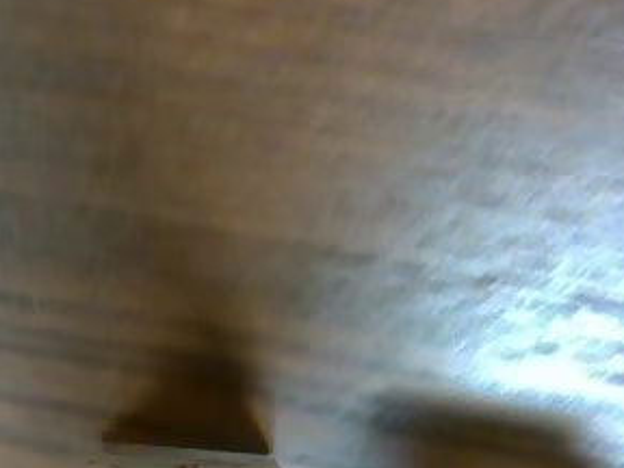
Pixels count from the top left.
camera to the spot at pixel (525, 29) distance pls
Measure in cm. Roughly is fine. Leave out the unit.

8

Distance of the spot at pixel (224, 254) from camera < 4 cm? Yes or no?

No

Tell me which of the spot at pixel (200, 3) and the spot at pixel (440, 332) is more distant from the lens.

spot at pixel (440, 332)

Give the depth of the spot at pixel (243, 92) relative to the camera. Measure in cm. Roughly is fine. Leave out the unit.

8

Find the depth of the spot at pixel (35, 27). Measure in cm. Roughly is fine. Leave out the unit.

7

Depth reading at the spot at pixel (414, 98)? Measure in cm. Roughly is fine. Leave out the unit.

8

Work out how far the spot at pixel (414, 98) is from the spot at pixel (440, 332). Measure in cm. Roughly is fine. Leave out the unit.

3

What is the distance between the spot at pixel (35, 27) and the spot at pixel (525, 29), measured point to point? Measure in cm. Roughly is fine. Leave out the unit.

5

